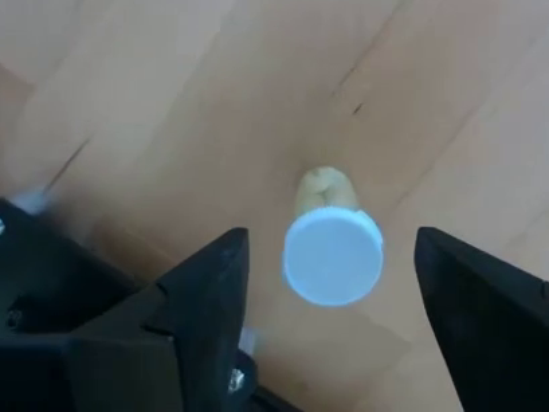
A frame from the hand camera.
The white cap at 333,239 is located 0.005 meters from the end effector's fingertips.
